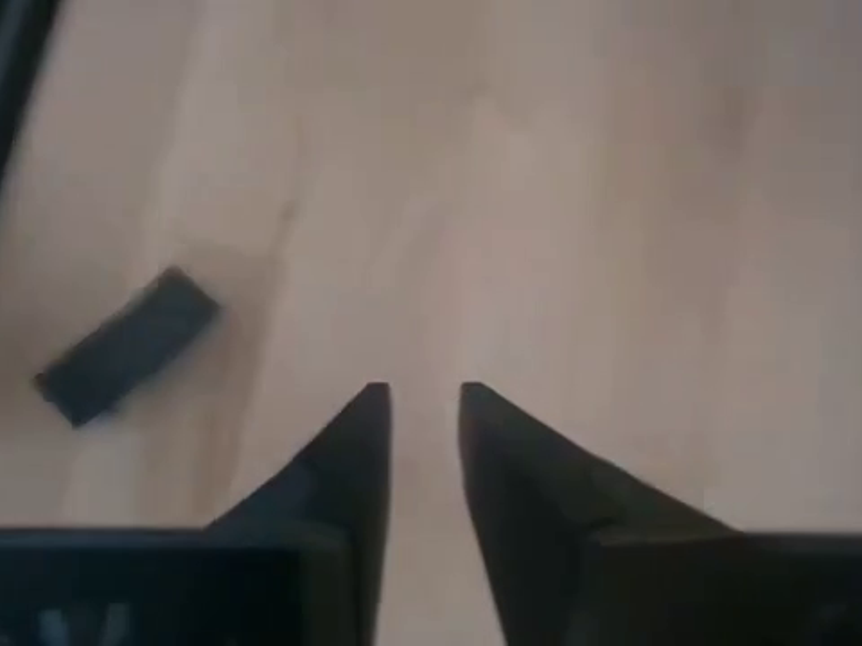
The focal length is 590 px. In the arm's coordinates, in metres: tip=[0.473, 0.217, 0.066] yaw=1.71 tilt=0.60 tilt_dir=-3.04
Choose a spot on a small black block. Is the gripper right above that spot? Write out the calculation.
Small black block: pixel (121, 356)
Going straight down, the gripper lands at: (387, 440)
Offset right in the image ≈ -0.079 m
Offset up in the image ≈ 0.023 m
Image right, in the arm's axes = (cos(yaw), sin(yaw)) = (cos(1.71), sin(1.71)) = (-0.139, 0.990)
Image up, in the arm's axes = (-sin(yaw), cos(yaw)) = (-0.990, -0.139)
Move = offset right * image right + offset up * image up = -0.079 * (-0.139, 0.990) + 0.023 * (-0.990, -0.139) = (-0.012, -0.081) m
Goal = tip + move = (0.473, 0.217) + (-0.012, -0.081) = (0.461, 0.136) m
Distance to move = sqrt((-0.012)^2 + (-0.081)^2) = 0.082 m
Lined up (within 0.02 m)? 0.082 >= 0.02, so no
